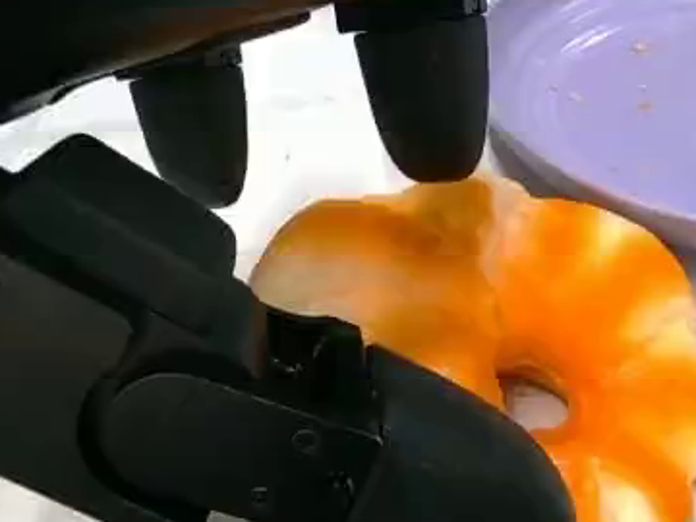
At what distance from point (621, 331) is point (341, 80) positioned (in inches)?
7.44

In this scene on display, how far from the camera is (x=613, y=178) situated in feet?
0.755

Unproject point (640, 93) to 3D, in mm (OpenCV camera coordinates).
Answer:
(103, -59, 261)

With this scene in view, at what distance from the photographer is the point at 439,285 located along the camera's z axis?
16.1 centimetres

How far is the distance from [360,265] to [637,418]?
0.065 m

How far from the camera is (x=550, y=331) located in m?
0.169

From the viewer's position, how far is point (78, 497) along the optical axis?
87 millimetres

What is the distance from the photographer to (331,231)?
6.67 inches

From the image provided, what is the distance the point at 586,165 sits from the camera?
0.775ft

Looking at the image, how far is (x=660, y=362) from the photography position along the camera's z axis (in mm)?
164

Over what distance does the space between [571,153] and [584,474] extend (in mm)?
123

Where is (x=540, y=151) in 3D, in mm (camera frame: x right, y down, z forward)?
(57, -33, 223)

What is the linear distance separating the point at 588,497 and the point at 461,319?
0.041m

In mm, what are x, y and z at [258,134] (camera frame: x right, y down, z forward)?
(-35, -50, 298)

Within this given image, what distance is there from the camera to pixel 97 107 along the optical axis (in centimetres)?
33.5

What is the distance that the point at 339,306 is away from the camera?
0.516 ft
